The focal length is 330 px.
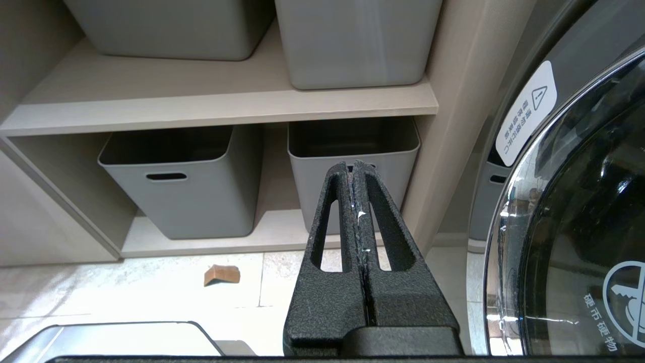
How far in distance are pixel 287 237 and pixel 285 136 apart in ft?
1.158

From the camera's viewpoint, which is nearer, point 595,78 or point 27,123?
point 595,78

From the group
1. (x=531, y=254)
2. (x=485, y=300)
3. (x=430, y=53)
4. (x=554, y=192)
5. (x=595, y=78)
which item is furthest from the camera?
(x=430, y=53)

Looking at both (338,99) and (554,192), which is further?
(338,99)

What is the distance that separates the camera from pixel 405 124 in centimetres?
68.3

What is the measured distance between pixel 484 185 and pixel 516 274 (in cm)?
10.0

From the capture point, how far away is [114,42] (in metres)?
0.630

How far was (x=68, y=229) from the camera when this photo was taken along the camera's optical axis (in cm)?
70.6

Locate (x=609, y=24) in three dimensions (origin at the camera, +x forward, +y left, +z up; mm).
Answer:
(206, -181, 99)

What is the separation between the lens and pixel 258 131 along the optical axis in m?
0.948

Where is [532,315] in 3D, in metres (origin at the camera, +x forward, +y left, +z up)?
(0.327, -0.209, -0.136)

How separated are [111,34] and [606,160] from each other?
76.8cm

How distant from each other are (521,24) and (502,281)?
281 mm

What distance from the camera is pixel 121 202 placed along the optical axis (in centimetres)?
82.1

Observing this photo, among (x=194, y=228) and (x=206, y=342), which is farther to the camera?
(x=194, y=228)

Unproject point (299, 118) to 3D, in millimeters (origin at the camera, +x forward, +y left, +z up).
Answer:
(529, 42, 102)

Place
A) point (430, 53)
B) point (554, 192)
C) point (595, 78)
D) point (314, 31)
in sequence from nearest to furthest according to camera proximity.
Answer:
point (595, 78) < point (554, 192) < point (314, 31) < point (430, 53)

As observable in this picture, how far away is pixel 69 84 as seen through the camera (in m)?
0.598

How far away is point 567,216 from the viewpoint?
0.879ft

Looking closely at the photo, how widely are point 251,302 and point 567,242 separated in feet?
2.204

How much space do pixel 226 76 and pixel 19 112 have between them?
13.76 inches

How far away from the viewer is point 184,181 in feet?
2.156

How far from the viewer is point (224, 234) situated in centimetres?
82.8
